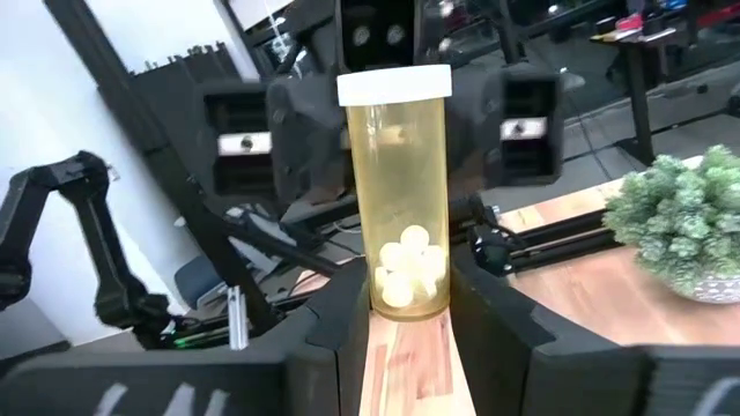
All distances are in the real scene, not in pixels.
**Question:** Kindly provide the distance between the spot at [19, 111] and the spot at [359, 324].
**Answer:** 316.4 cm

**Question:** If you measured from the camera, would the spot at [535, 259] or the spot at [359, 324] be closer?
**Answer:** the spot at [359, 324]

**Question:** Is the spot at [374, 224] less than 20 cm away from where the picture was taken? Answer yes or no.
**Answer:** yes

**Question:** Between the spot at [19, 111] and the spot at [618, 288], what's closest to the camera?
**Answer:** the spot at [618, 288]

